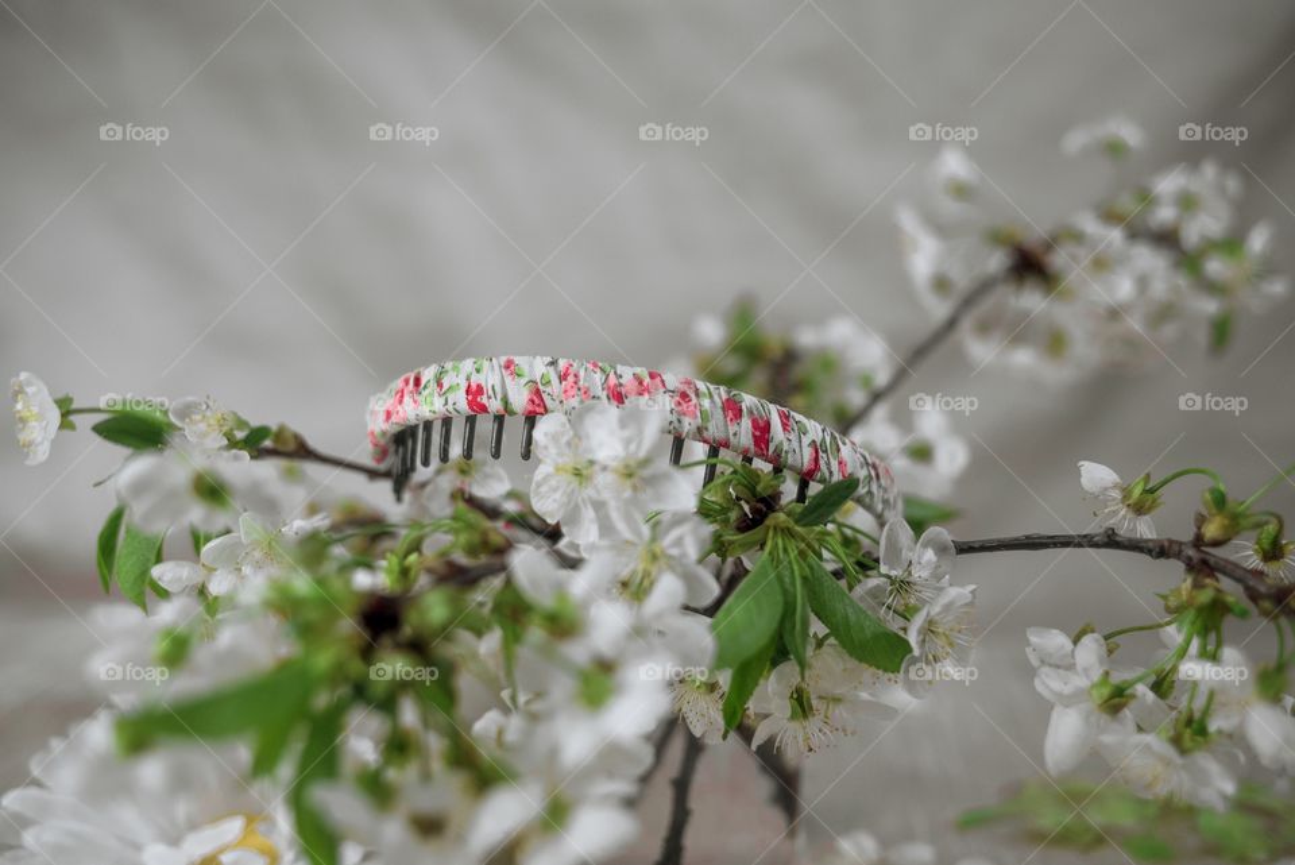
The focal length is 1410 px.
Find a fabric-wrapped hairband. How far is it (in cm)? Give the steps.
Location: (615, 389)
Edge pixels: (381, 393), (886, 466)
Size in the image = √((886 − 381)² + (466 − 393)²) = 510 px
Real size ≈ 11.5 cm
Distance = focal length × real size ÷ size in the image = 1410 × 11.5 ÷ 510 = 31.8 cm
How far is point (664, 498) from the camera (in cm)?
26.9
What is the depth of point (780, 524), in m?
0.288
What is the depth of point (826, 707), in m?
0.305
